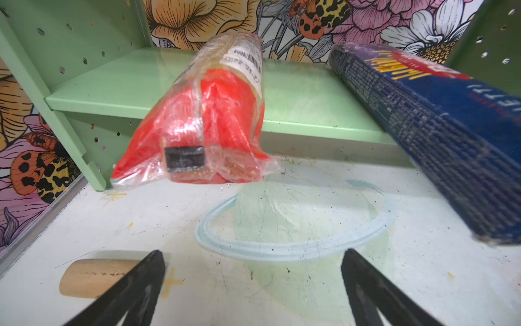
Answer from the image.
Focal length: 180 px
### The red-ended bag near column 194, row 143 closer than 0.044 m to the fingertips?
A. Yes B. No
B.

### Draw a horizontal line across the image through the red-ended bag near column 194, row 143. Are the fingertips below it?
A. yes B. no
A.

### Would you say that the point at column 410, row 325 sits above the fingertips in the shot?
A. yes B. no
B.

